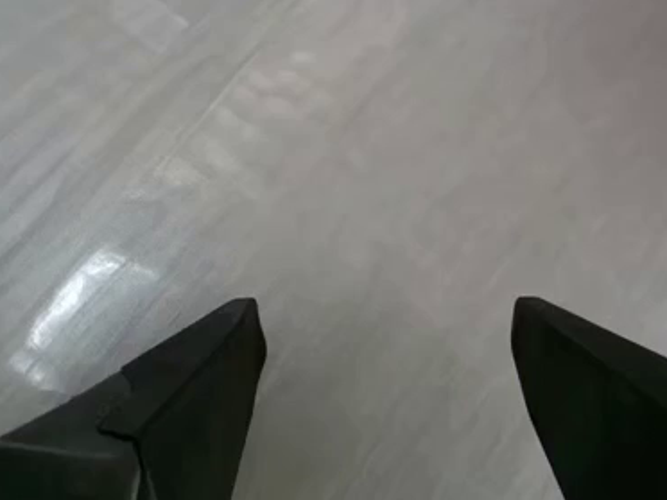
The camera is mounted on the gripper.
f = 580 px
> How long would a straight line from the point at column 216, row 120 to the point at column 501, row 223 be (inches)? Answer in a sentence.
Between the point at column 216, row 120 and the point at column 501, row 223, the distance is 3 in.
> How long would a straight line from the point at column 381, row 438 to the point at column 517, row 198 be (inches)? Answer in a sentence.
Between the point at column 381, row 438 and the point at column 517, row 198, the distance is 3 in.
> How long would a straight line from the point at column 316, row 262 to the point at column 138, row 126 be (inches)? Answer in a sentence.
Between the point at column 316, row 262 and the point at column 138, row 126, the distance is 2 in.
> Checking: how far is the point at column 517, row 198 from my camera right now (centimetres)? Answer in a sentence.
From the lens, the point at column 517, row 198 is about 14 cm away.
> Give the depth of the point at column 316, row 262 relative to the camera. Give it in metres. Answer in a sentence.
The point at column 316, row 262 appears at a camera distance of 0.13 m.
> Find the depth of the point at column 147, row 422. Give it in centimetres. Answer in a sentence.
The distance between the lens and the point at column 147, row 422 is 6 cm.
